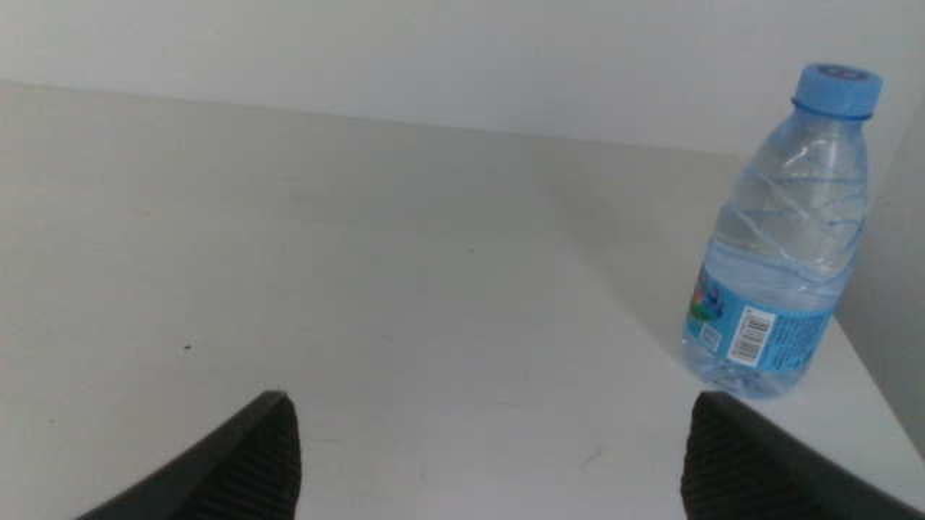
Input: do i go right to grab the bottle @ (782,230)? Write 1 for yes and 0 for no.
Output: 1
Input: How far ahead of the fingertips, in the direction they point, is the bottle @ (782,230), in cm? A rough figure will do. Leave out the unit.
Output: 18
